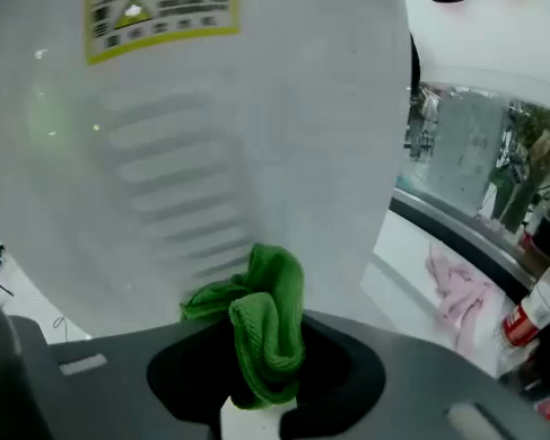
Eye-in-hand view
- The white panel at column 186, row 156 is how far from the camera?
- 6.1 cm.
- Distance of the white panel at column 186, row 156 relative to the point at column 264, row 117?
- 3.7 cm.
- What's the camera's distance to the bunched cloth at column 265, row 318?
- 8.5 cm.
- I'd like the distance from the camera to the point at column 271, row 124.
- 7.1 cm.
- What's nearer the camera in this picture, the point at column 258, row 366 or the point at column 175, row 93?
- The point at column 175, row 93.
